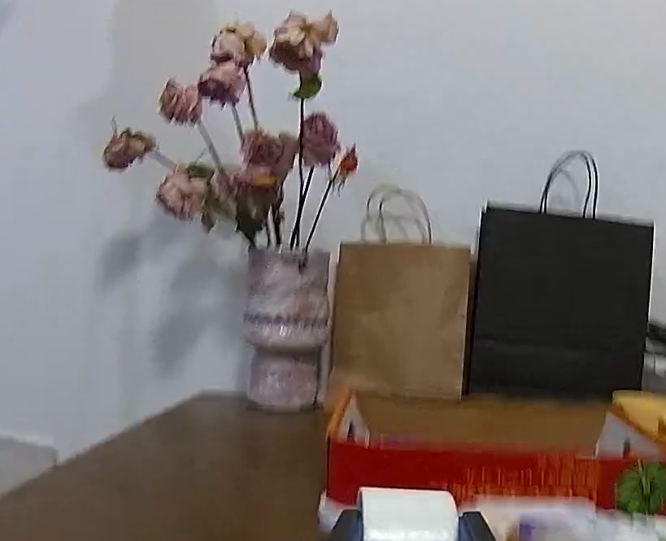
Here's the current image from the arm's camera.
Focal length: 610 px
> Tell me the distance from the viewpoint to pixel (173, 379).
Approximately 1051 millimeters.
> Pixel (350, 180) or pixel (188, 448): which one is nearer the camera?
Pixel (188, 448), I think.
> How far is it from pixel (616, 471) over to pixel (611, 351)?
I'd say 362 millimeters.
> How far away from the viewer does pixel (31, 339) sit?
Looks like 1113 millimeters.
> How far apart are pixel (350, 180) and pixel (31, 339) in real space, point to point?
Best guess: 700 millimeters.
